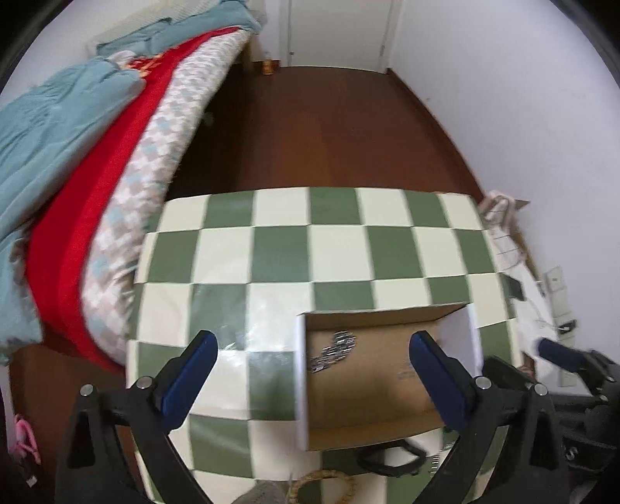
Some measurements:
Of the pair the point at x=398, y=267 and the box at x=372, y=391, the one farther out is the point at x=398, y=267.
Of the pair the point at x=445, y=317 and the point at x=142, y=121, the one farther out is the point at x=142, y=121.
Of the pair the point at x=138, y=201 and the point at x=218, y=279, the one farther out is the point at x=138, y=201.
